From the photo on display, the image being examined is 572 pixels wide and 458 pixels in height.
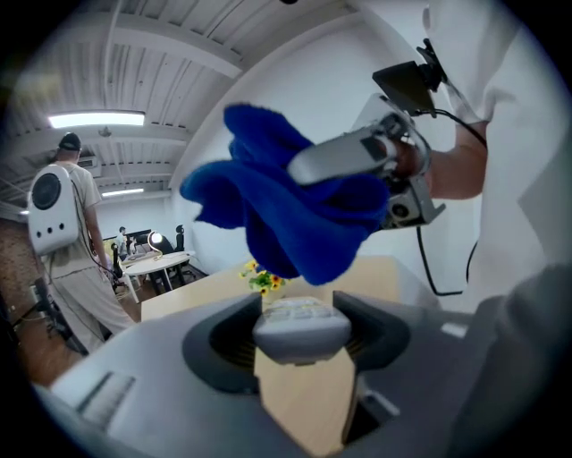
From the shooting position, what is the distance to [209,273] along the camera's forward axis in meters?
2.333

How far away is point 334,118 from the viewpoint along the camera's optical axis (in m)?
0.675

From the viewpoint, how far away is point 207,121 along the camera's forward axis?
1.439 meters

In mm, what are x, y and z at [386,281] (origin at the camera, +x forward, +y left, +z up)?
(444, -385, -214)

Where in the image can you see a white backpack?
(66, 224)

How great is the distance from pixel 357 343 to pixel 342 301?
0.028 m

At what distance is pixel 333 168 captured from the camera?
9.2cm

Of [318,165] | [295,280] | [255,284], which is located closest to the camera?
[318,165]

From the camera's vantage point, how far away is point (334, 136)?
706 mm

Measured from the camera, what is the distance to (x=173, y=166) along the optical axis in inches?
107.33

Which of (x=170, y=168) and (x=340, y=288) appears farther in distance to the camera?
(x=170, y=168)

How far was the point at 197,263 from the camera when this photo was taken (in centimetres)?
269.0

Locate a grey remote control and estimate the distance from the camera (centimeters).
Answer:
(298, 324), 5.8 centimeters

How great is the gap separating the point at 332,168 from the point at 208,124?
2.335m

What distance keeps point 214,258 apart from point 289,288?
6.232 ft

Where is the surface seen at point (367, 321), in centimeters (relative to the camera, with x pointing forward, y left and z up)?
(5.3, -3.9, -4.7)

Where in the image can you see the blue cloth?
[278, 215]

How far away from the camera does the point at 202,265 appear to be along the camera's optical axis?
249.8 cm

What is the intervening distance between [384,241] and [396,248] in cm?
7.9
